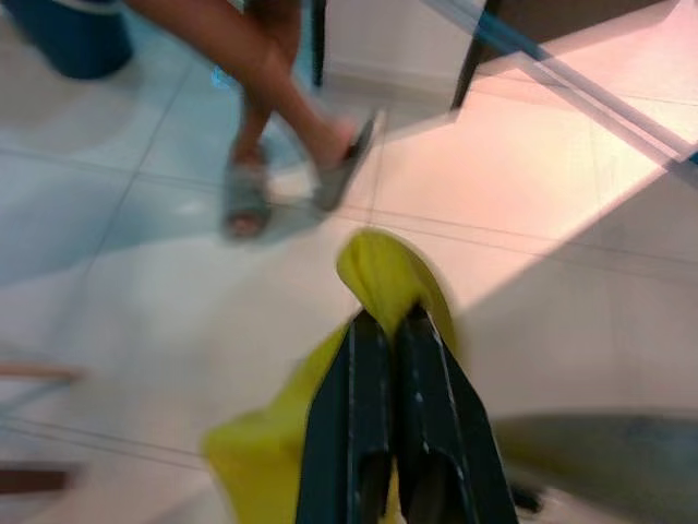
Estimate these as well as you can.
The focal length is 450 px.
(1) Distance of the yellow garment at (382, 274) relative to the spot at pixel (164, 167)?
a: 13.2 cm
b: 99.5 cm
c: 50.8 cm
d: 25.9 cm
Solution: b
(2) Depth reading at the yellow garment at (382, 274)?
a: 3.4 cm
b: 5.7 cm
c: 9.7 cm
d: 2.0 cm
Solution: c
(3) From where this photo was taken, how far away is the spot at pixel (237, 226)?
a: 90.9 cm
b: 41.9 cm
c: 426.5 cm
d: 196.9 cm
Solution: a
